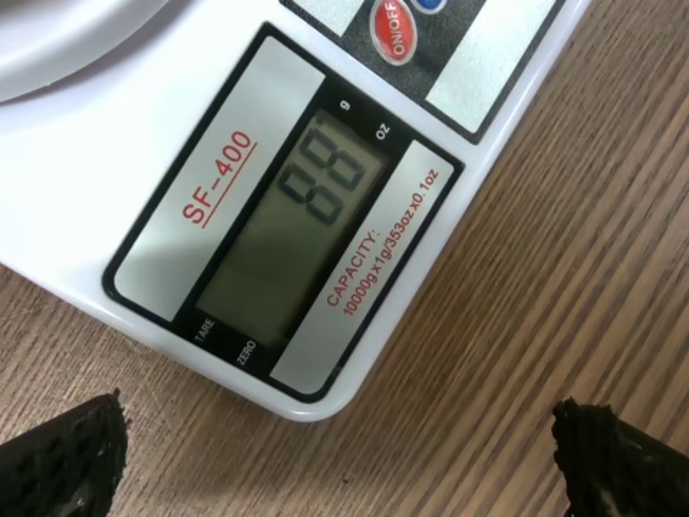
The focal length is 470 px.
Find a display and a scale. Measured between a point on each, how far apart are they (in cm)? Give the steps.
Display: at (257, 295), depth: about 10.4 cm
Scale: at (226, 187), depth: about 10.1 cm
Difference in the image plane: about 2.4 cm
Depth difference = 10.4 - 10.1 = 0.3 cm
Straight-line distance = sqrt(difference in the image plane^2 + depth difference^2) = sqrt(2.4^2 + 0.3^2) = 2.4 cm
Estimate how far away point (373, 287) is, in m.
0.109
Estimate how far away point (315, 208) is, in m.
0.105
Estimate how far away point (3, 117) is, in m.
0.093
